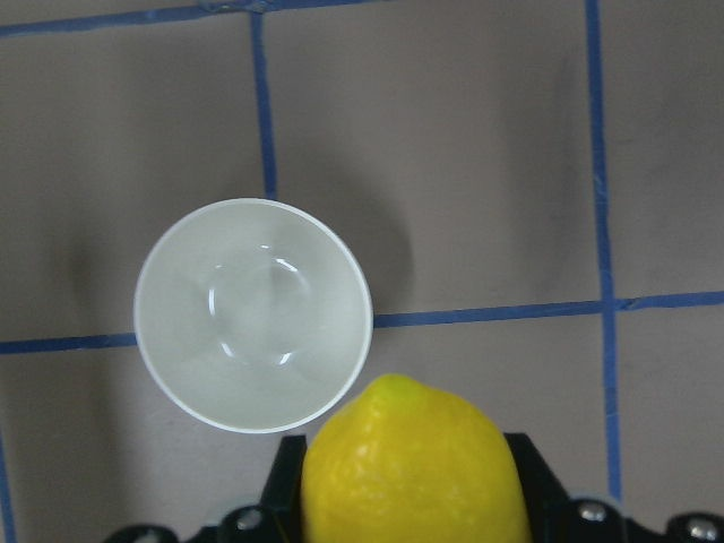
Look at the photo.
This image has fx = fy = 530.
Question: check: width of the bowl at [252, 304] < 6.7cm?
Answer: no

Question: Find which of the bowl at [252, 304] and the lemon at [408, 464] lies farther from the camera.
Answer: the bowl

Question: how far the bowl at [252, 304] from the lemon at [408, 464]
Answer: 29cm

